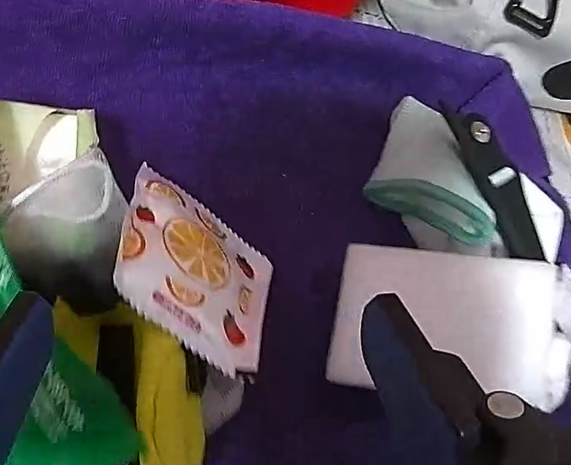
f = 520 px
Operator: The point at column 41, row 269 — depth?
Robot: 13.8 centimeters
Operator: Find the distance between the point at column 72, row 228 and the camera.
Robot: 14.5 centimeters
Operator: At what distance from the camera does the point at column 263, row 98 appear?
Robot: 23.3 centimeters
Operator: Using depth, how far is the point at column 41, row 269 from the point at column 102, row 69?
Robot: 10.0 centimeters
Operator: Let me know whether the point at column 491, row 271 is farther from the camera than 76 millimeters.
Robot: yes
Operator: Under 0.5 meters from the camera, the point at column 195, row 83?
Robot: yes
